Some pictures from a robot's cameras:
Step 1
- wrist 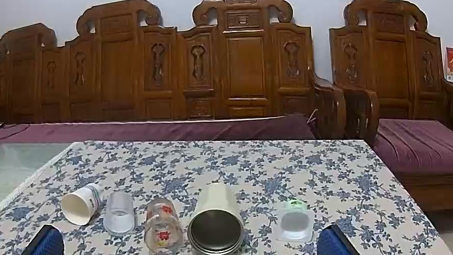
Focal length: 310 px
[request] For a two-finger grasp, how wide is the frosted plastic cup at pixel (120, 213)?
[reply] 6 cm
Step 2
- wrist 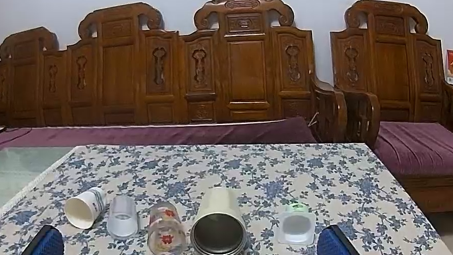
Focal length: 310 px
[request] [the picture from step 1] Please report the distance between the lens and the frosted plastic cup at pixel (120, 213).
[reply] 58 cm
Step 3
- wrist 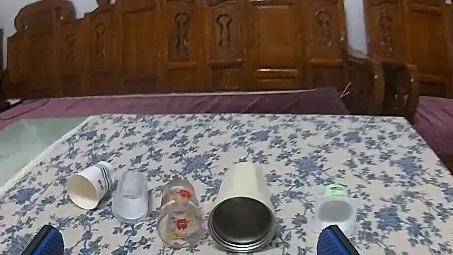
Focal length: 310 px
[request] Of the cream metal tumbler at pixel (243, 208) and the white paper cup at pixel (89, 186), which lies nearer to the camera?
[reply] The cream metal tumbler
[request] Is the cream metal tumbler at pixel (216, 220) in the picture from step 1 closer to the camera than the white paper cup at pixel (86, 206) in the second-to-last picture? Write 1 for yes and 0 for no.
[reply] 1
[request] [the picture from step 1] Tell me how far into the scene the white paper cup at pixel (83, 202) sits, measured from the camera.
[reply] 59 cm
